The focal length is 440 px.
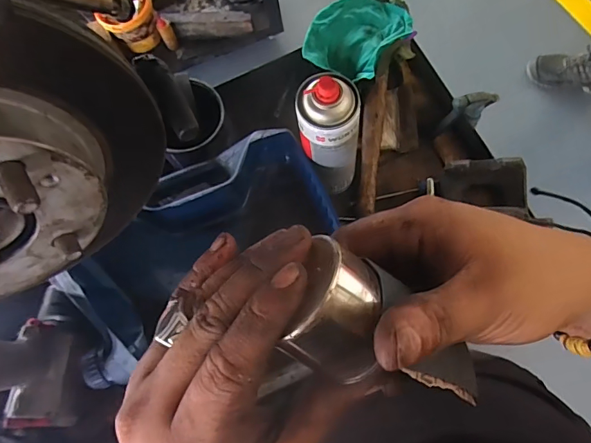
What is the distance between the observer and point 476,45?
5.199 ft

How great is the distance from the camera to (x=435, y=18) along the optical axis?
64.58 inches

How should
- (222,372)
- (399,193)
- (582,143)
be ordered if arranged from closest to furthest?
1. (222,372)
2. (399,193)
3. (582,143)

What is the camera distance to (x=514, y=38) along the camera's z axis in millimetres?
1514

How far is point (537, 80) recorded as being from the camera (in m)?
1.441

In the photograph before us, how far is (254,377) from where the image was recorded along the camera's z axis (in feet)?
0.523

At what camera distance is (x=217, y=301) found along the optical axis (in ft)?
0.576

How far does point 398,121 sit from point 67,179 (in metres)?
0.478

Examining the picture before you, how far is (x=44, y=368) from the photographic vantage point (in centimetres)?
49.4

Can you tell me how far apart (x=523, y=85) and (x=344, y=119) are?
129.4 centimetres

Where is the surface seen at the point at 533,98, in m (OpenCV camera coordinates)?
(0.795, -0.412, 1.400)

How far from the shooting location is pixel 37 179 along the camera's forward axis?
0.720ft

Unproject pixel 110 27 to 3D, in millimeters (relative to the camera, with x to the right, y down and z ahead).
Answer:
(-595, -627, 1466)

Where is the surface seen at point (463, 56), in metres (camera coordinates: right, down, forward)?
(0.630, -0.614, 1.585)

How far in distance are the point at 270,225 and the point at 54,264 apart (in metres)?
0.442

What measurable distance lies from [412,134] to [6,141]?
506 millimetres

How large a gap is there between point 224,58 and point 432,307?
155.3 centimetres

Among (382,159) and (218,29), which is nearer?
(382,159)

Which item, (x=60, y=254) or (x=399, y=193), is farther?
(x=399, y=193)

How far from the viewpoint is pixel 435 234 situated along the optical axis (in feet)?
0.630

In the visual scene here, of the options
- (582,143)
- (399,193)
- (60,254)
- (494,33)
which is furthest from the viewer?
(494,33)

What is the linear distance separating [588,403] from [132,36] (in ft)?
5.208

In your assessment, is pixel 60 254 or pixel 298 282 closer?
pixel 298 282
